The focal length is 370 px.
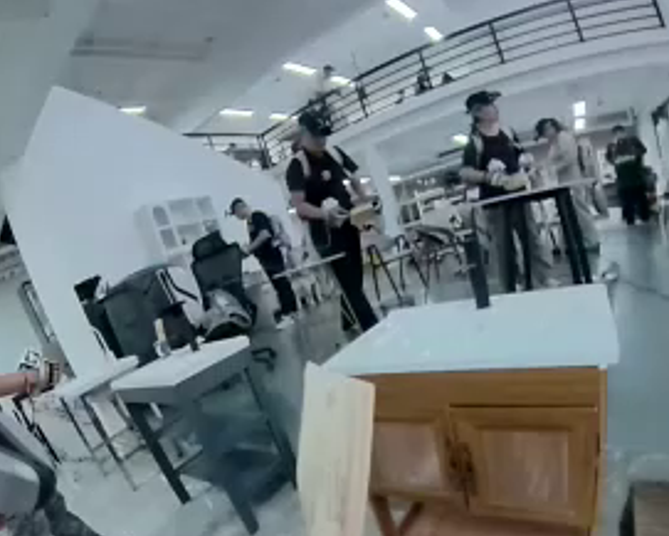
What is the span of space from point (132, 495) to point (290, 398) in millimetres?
1257

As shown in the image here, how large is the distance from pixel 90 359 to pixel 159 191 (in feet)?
7.303

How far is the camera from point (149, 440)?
5.486ft

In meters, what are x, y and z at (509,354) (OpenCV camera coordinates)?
(0.311, 0.139, 0.611)

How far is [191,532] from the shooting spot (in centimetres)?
143.6

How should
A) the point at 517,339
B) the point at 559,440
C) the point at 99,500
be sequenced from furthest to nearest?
the point at 99,500, the point at 517,339, the point at 559,440

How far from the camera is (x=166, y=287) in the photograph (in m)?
2.911

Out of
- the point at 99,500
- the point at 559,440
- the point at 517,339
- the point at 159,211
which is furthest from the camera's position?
the point at 159,211

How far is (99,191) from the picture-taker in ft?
11.735

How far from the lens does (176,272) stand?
316.4cm

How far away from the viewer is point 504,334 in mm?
707

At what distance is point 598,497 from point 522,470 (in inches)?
6.25

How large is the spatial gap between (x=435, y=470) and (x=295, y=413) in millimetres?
1373

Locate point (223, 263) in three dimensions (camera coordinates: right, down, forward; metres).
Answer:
(-0.908, -0.063, 3.073)

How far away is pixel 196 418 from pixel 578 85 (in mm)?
6297

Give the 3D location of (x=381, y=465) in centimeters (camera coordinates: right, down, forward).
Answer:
(11.7, 46.9, 80.4)

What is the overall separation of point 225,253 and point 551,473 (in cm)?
288.4

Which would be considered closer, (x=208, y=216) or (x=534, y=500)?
(x=534, y=500)

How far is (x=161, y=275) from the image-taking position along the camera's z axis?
2.912m

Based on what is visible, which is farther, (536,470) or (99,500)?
(99,500)

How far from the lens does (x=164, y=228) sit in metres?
4.211

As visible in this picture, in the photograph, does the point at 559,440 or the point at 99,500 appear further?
the point at 99,500

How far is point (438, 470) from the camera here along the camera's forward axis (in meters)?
0.714
